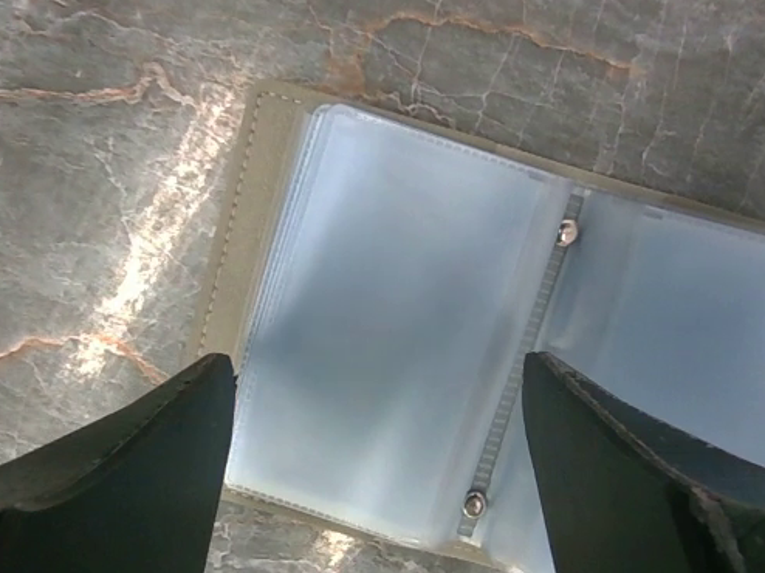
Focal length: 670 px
Input: How far does the card holder seen at x=403, y=268 sit from the gripper fingertips? A rough figure will do.
Output: roughly 1 inch
